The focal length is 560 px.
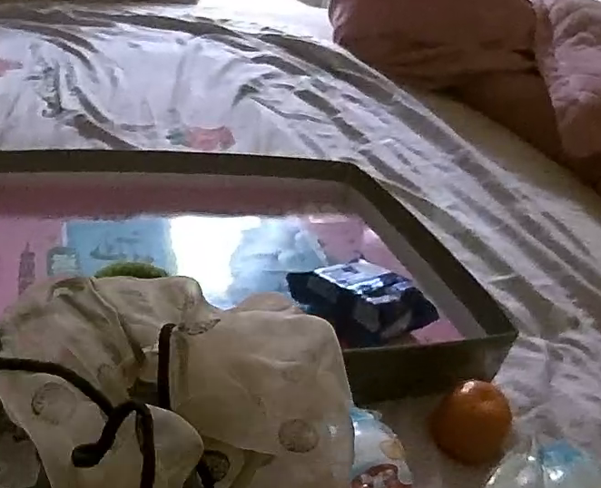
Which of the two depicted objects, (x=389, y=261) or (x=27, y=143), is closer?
(x=389, y=261)

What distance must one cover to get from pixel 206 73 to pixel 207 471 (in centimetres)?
64.4

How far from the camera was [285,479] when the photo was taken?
10.9cm

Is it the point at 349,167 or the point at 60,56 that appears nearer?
the point at 349,167

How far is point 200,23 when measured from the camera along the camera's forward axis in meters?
0.878

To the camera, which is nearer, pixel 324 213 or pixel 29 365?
pixel 29 365

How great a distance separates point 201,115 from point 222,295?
1.017ft

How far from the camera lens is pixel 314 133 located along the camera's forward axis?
603 mm

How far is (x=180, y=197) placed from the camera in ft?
1.321

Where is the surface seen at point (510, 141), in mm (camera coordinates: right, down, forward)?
(346, -165, 850)

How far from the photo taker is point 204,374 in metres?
0.102

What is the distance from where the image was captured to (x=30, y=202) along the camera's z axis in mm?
348

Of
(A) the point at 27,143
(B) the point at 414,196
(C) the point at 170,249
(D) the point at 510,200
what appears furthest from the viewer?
(D) the point at 510,200

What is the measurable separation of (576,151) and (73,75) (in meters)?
0.672

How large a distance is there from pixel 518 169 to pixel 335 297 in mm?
537

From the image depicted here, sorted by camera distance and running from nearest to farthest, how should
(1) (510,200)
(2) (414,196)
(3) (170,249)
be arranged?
(3) (170,249), (2) (414,196), (1) (510,200)

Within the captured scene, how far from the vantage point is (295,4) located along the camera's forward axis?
1609mm

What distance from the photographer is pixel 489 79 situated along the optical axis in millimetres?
910

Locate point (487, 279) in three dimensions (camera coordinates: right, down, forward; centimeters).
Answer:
(15.1, 2.4, 42.8)

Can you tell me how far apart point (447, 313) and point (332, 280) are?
9.5 centimetres

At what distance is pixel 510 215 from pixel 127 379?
0.523m

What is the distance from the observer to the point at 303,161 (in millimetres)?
456

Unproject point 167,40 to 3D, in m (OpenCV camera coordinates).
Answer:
(-0.182, -0.308, 0.788)
